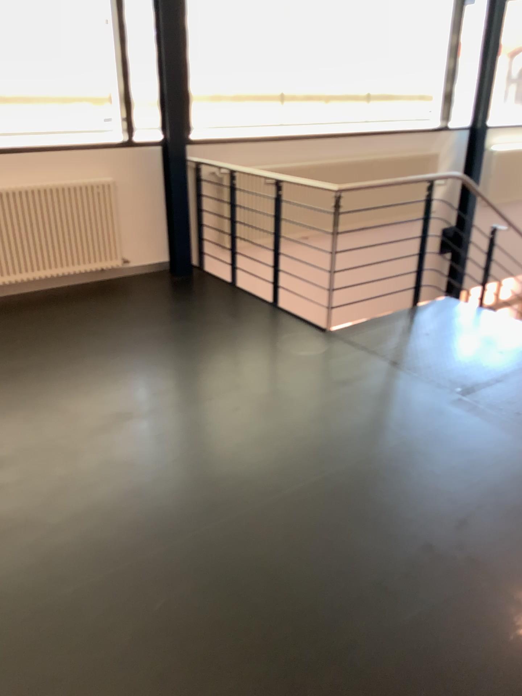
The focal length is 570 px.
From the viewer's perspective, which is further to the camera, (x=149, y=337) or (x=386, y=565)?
(x=149, y=337)

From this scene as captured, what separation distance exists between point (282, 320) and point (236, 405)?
50.0 inches

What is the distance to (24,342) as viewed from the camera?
381cm

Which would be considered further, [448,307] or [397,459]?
[448,307]

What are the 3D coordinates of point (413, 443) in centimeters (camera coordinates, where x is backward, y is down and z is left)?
(-273, 49, -74)

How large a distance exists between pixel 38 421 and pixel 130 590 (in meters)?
1.27

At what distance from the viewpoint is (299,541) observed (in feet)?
6.95

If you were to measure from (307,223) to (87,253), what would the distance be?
6.31 feet

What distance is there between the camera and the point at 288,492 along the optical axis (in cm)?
239

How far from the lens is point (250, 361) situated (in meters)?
3.53

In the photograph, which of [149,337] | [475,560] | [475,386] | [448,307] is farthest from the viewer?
[448,307]

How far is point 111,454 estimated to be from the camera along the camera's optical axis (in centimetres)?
263

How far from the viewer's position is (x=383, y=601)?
1869 mm

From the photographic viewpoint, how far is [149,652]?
1690mm

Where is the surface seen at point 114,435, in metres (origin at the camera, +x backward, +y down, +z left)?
(-2.77, 0.46, 0.71)

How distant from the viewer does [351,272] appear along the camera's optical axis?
4086mm

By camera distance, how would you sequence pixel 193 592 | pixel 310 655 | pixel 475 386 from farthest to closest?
pixel 475 386
pixel 193 592
pixel 310 655

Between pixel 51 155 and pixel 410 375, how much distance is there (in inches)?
127

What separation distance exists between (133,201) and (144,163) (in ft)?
1.13

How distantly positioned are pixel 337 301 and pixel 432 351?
29.9 inches

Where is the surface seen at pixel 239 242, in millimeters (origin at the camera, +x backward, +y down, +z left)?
(-4785, -828, 174)

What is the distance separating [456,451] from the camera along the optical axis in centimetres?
267

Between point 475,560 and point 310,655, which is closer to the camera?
point 310,655
